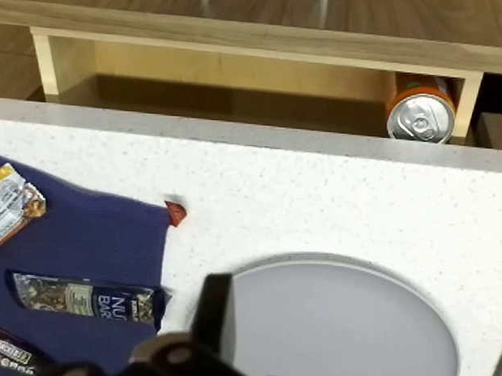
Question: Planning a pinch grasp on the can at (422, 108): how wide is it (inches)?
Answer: That'd be about 2.1 inches.

